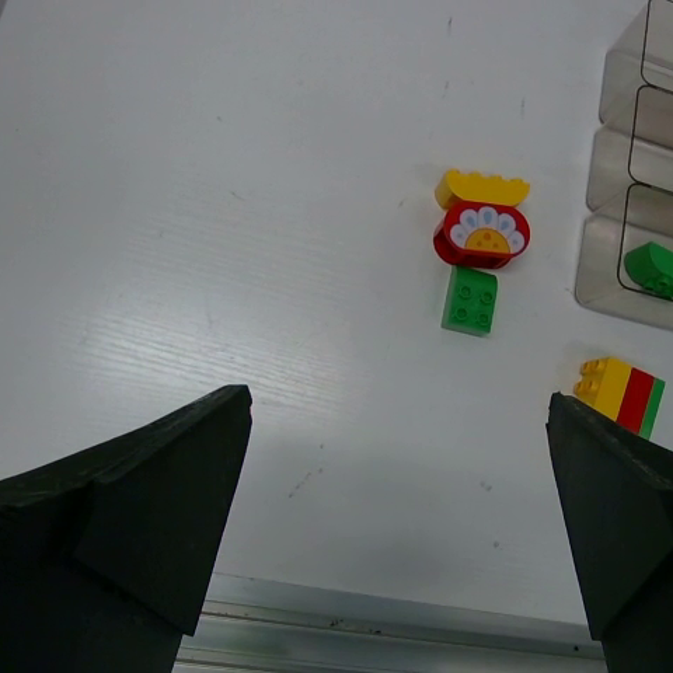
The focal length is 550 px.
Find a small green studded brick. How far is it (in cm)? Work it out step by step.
Pixel: (471, 288)
Endpoints: (465, 331), (476, 271)
Apparent size = sqrt((476 - 465)^2 + (331 - 271)^2) = 61 px
Real size: about 4.4 cm
Distance from the camera = focal length * real size / apparent size = 550 * 4.4 / 61 = 39.7 cm
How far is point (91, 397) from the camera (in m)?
0.342
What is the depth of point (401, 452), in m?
0.379
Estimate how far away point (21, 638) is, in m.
0.068
